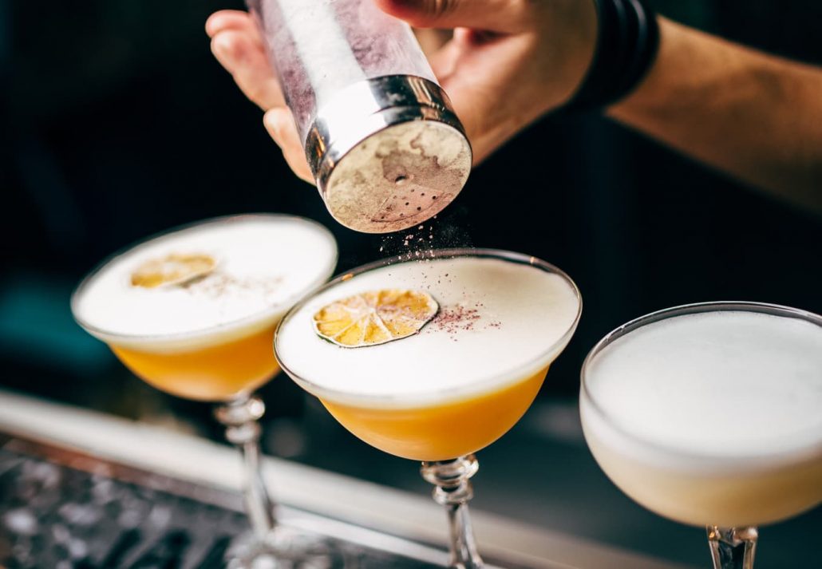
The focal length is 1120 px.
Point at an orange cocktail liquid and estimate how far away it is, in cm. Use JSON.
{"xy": [440, 423], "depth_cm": 33.4}
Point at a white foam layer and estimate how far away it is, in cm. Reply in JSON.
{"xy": [444, 341], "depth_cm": 34.4}
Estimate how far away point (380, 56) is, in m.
0.32
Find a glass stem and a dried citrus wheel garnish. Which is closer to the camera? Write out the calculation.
Glass stem: at (249, 450), depth: about 46.2 cm
Dried citrus wheel garnish: at (375, 317), depth: about 36.0 cm
Comparison: 36.0 < 46.2
Closer to the camera: dried citrus wheel garnish
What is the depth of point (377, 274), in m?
0.40
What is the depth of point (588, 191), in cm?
59.9
